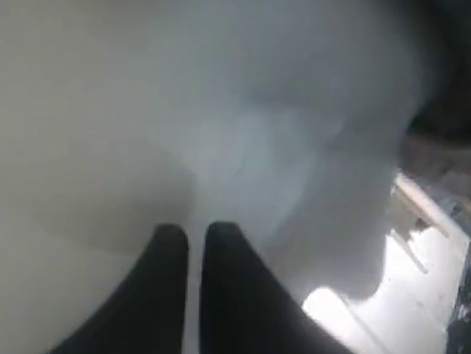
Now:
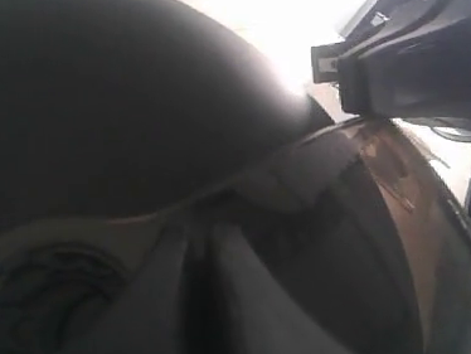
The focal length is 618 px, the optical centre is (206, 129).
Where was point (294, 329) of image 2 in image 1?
on the gripper
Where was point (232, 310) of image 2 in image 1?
on the gripper
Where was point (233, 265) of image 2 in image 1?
on the gripper
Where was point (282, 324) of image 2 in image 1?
on the gripper
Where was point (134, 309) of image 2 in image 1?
on the gripper
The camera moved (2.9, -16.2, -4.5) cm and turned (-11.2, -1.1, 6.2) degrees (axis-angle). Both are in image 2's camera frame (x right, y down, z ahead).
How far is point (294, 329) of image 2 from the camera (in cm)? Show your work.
Match in image 1: it moves with the camera, so can't triangulate
Estimated depth ~ 7.9 cm
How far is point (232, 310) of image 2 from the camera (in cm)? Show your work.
Match in image 1: it moves with the camera, so can't triangulate
Estimated depth ~ 8.4 cm
